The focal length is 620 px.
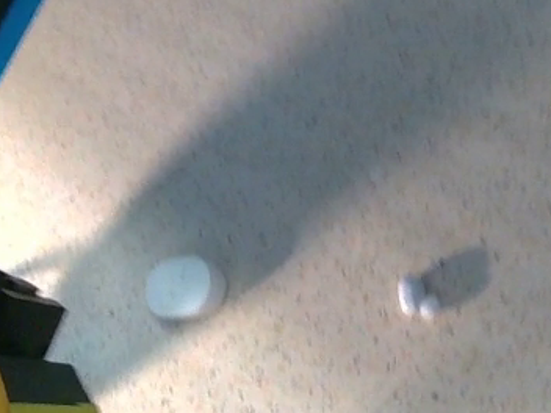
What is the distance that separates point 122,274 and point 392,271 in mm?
227

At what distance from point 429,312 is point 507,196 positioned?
0.260ft

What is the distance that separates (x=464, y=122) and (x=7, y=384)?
11.63 inches

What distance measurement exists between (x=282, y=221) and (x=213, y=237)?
0.195 feet

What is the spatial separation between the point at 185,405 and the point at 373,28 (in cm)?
29.3

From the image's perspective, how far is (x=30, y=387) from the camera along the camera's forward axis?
0.165 meters

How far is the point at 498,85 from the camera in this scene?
0.364 meters

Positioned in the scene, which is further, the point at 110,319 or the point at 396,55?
the point at 110,319

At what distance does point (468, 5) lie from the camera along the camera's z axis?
386 mm

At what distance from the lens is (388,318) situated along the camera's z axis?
0.369 metres

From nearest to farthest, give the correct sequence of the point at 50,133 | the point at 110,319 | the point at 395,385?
the point at 395,385 < the point at 110,319 < the point at 50,133

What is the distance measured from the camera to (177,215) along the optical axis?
478 mm

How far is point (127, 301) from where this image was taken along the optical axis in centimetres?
48.5

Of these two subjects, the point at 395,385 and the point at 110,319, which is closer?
the point at 395,385

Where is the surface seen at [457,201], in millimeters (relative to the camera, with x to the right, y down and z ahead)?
(108, -4, 362)

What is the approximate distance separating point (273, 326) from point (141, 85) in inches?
9.97

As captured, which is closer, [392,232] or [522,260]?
[522,260]

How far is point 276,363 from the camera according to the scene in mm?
403

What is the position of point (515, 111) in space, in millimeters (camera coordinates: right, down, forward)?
(141, -56, 355)

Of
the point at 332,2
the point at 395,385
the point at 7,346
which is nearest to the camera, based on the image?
the point at 7,346

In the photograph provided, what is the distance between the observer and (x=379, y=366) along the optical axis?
14.40 inches

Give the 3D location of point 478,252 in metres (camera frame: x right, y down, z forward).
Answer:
(0.115, 0.026, 0.350)

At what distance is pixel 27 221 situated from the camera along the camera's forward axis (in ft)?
1.896
